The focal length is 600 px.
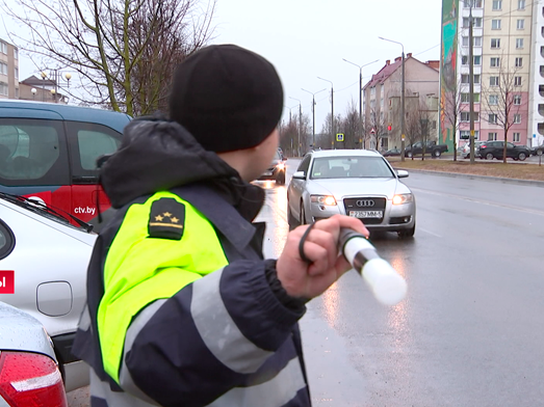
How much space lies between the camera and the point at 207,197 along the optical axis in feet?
3.94

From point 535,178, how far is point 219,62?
91.6ft

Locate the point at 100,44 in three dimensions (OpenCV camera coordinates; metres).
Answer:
(-3.32, -3.09, 11.61)

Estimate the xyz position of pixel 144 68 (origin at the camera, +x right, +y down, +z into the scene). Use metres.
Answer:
(-3.07, -3.26, 14.42)

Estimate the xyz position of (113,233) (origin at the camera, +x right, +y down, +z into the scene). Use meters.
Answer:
(-0.31, 0.06, 1.19)

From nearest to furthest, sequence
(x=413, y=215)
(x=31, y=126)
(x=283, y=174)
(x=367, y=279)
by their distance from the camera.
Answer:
1. (x=367, y=279)
2. (x=31, y=126)
3. (x=413, y=215)
4. (x=283, y=174)

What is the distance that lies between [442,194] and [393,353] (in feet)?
51.3

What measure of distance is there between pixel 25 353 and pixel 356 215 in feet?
27.4

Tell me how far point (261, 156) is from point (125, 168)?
308 millimetres

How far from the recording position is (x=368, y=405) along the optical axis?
3.84m

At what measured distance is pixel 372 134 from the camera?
52727mm

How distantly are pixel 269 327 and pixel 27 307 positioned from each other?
2.43 meters

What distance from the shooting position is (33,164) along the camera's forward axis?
17.4 ft

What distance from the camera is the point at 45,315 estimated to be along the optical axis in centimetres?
310

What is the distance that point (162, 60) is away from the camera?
14726mm

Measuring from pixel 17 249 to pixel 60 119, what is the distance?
264 centimetres

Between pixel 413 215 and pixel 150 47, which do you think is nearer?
pixel 413 215

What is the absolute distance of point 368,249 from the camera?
0.88 m

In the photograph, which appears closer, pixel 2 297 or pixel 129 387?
pixel 129 387

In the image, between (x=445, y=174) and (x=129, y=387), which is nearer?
(x=129, y=387)

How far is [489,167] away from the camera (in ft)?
116

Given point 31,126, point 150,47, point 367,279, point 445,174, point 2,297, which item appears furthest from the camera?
point 445,174

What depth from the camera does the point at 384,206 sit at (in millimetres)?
10089
